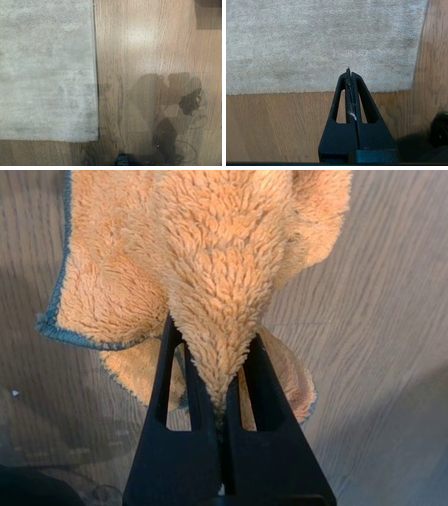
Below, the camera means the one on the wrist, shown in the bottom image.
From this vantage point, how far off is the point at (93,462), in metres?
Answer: 0.520 m
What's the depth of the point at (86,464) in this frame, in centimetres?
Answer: 52.1 cm
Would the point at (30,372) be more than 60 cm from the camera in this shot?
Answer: Nope
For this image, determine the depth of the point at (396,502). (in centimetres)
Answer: 70.3 cm
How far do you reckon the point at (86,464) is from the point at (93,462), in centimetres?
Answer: 1.1 cm
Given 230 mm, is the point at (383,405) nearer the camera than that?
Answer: Nope
